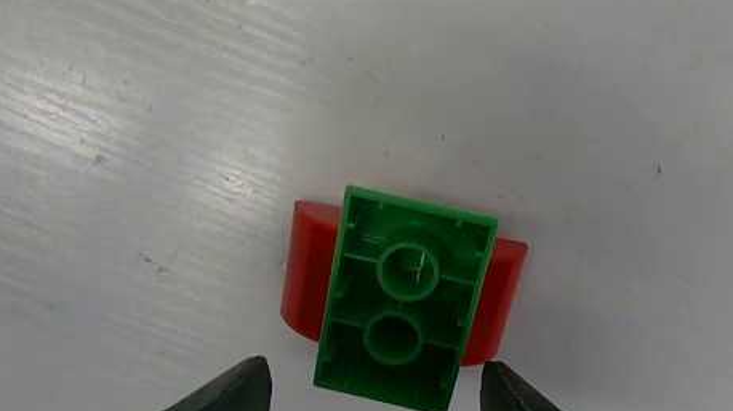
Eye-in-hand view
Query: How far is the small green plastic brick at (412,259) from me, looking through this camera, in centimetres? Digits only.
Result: 13.4
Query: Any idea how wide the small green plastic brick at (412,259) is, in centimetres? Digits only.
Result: 3.1
